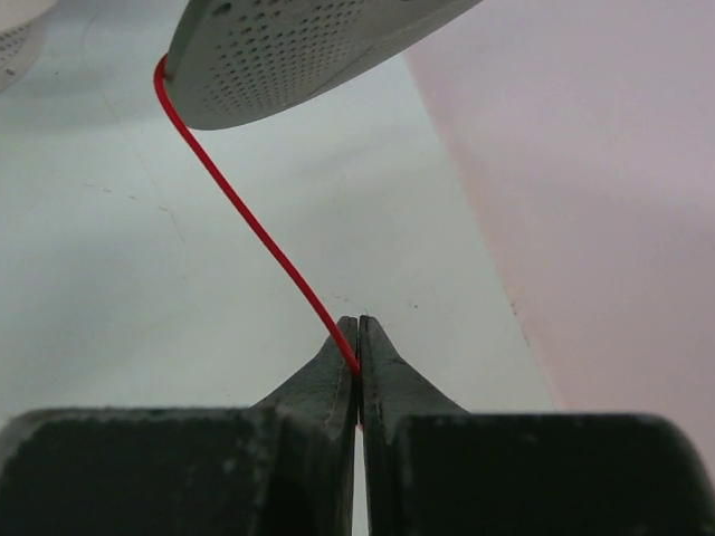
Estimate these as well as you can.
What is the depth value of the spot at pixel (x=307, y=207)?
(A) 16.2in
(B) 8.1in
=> (A) 16.2in
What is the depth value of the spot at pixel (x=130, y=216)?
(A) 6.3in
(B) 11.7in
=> (B) 11.7in
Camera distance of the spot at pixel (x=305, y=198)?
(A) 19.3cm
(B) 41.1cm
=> (B) 41.1cm
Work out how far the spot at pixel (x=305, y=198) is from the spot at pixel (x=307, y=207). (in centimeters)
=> 0.8cm
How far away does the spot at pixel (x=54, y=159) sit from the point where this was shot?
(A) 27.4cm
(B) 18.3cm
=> (A) 27.4cm
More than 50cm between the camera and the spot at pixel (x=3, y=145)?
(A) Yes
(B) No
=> (B) No
